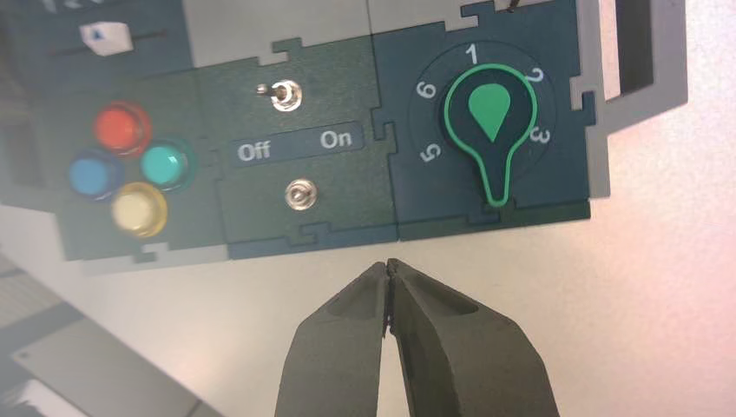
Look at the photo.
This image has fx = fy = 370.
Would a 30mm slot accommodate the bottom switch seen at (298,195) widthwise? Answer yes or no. Yes
